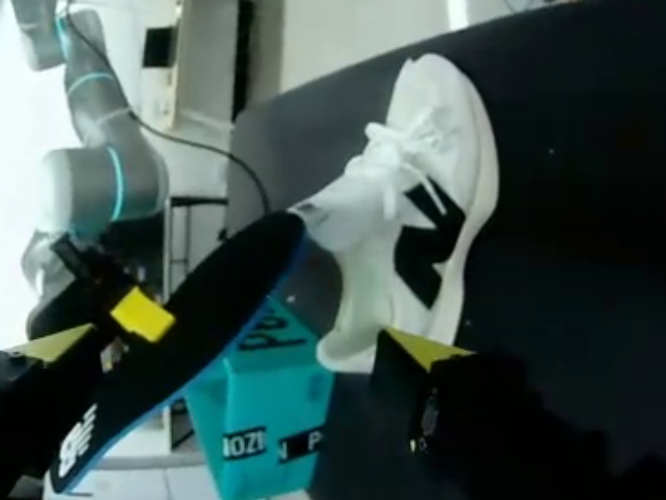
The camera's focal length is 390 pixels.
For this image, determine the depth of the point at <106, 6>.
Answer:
91.1 in
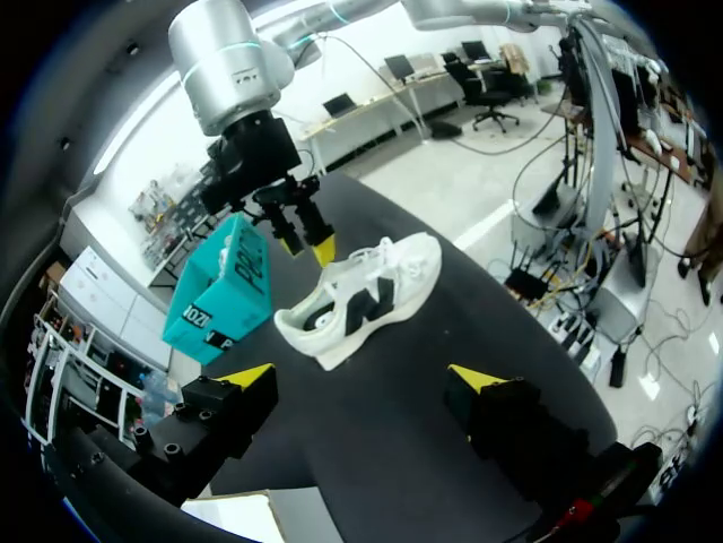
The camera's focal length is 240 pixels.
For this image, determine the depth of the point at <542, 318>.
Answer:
31.0 in
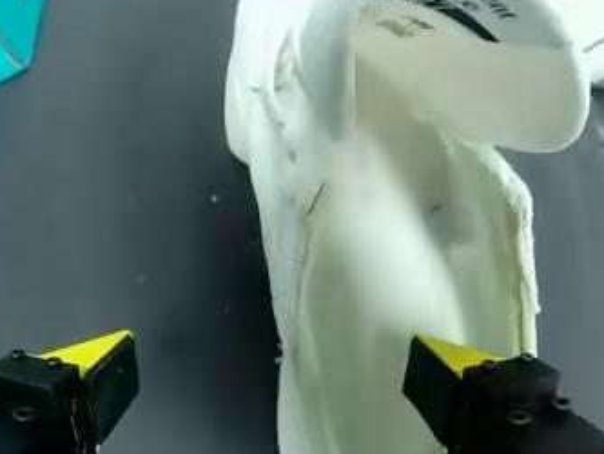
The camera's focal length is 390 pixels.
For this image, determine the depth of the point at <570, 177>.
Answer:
8.4 in
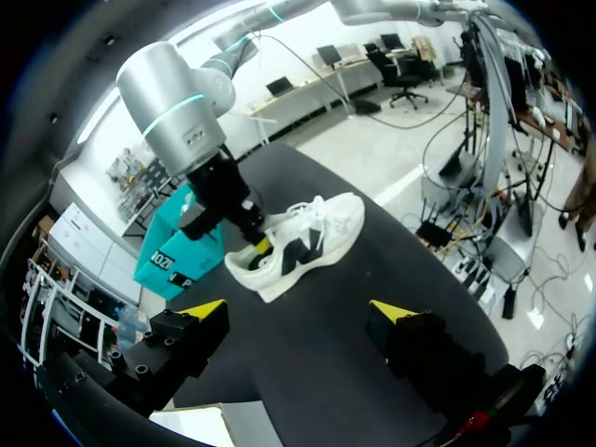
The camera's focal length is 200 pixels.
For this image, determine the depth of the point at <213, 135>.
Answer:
8.1 in
